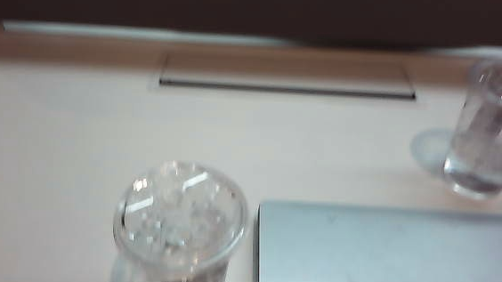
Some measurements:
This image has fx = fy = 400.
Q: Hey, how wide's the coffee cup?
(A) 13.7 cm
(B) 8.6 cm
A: B
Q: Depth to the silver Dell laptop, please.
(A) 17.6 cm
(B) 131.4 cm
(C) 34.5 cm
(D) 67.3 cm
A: C
